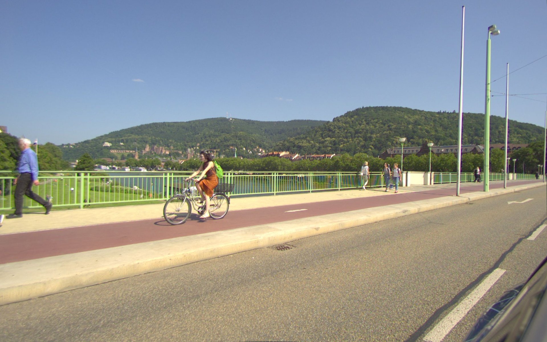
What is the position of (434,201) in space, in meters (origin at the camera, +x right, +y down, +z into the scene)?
(6.99, 1.38, 12.03)

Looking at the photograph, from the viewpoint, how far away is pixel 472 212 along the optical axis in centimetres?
1033

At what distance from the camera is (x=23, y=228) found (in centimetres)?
568

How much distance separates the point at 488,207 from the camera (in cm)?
1186

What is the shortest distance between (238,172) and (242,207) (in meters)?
2.76

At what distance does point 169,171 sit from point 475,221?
385 inches

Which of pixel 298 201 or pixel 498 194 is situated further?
pixel 498 194

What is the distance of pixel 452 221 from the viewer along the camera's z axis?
330 inches

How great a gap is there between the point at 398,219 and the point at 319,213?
101 inches

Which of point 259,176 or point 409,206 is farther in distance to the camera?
point 259,176

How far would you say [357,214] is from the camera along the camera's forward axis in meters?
8.33

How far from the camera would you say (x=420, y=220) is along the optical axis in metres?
8.52

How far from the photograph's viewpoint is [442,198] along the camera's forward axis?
13.1m

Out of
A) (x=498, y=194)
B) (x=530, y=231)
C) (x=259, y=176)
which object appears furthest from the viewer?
(x=498, y=194)

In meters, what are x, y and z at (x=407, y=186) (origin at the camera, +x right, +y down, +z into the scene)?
(9.78, 1.30, 20.04)

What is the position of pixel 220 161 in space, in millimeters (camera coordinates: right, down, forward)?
(-1236, -142, 7058)

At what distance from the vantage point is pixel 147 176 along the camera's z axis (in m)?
9.20

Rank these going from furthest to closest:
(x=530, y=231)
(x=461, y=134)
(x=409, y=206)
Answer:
1. (x=461, y=134)
2. (x=409, y=206)
3. (x=530, y=231)

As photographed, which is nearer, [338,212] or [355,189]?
[338,212]

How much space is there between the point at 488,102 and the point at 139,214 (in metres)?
22.3

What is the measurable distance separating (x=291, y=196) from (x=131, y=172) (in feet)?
20.7

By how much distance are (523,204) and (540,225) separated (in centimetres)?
626

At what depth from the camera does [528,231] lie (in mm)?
7017
